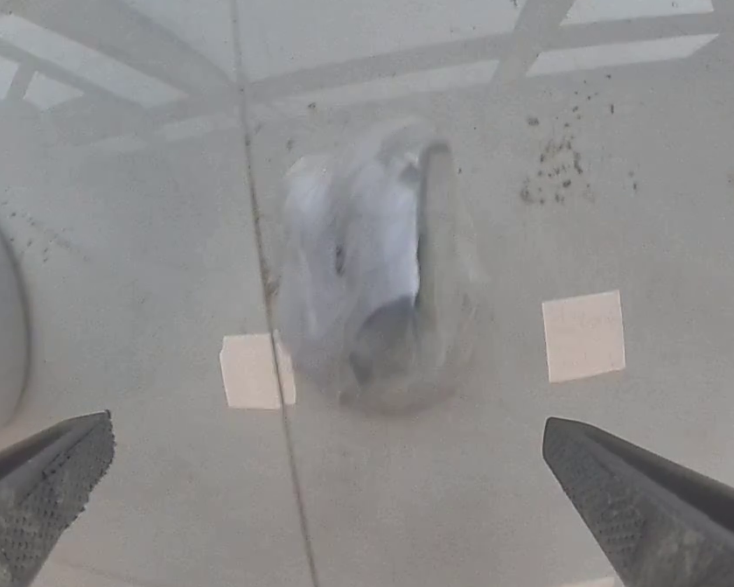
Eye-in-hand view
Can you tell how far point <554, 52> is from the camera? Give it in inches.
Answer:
7.2
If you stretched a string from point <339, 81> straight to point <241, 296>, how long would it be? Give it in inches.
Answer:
4.6
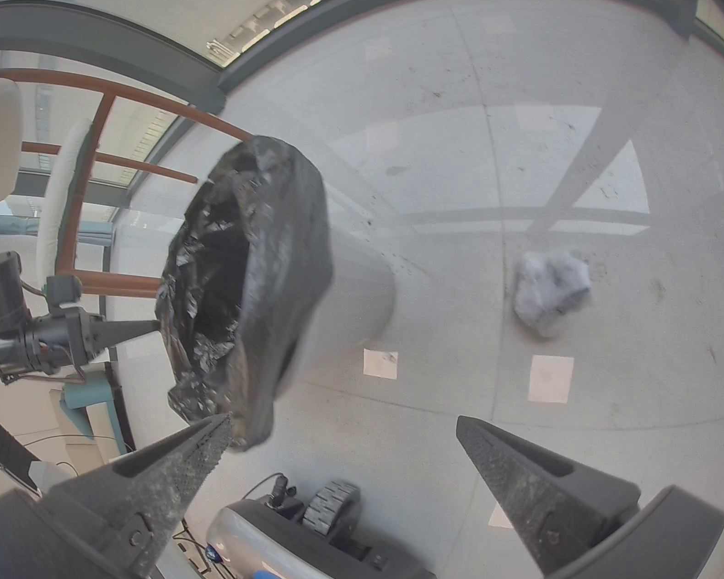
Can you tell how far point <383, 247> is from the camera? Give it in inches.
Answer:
15.6
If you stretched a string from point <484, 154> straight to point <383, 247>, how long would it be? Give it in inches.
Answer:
8.8
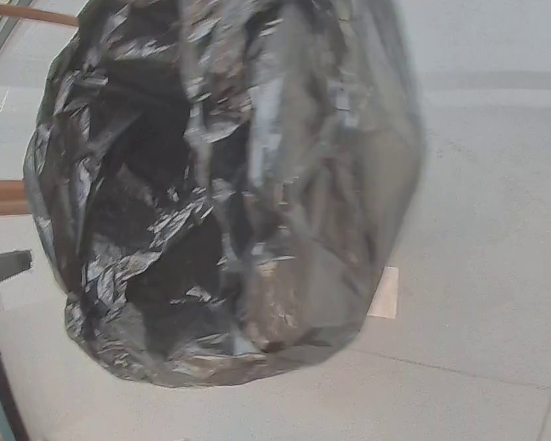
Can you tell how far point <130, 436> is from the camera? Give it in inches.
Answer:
31.4
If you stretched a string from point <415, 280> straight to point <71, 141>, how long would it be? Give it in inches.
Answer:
12.6
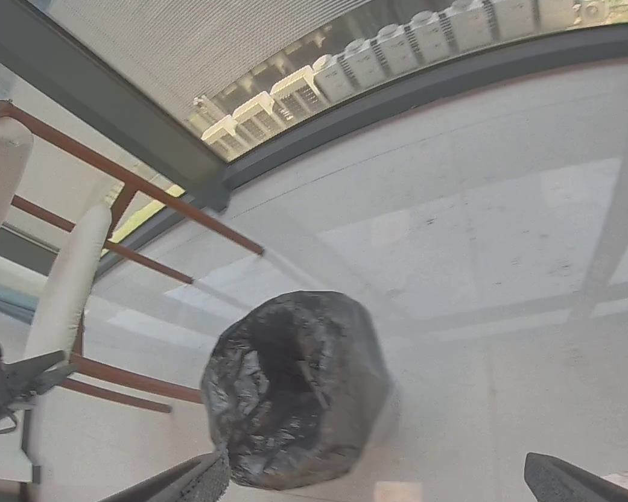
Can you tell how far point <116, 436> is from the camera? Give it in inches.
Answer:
40.1
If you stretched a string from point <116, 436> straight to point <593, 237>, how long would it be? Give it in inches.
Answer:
63.3
